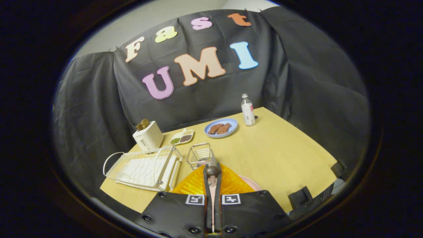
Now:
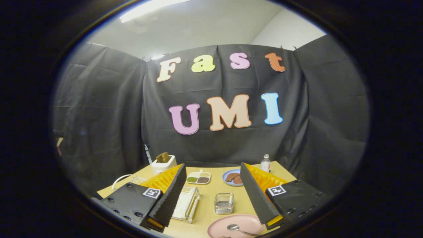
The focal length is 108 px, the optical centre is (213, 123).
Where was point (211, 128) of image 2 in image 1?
[185, 83]
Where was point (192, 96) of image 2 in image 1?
[160, 61]
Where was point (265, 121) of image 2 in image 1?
[240, 66]
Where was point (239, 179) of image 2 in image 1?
[223, 129]
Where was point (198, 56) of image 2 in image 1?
[160, 29]
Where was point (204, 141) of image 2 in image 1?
[183, 100]
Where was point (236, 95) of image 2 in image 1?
[203, 49]
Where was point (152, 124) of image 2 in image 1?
[132, 100]
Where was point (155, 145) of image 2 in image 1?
[138, 119]
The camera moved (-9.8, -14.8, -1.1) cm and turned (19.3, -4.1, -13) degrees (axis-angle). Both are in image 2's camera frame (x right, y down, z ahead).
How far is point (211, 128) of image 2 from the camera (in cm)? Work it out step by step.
Match in image 1: (185, 83)
Lens distortion: too large to triangulate
Depth by eye ≈ 92.5 cm
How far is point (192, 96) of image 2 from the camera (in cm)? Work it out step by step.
Match in image 1: (160, 61)
Lens distortion: too large to triangulate
Depth by eye ≈ 93.2 cm
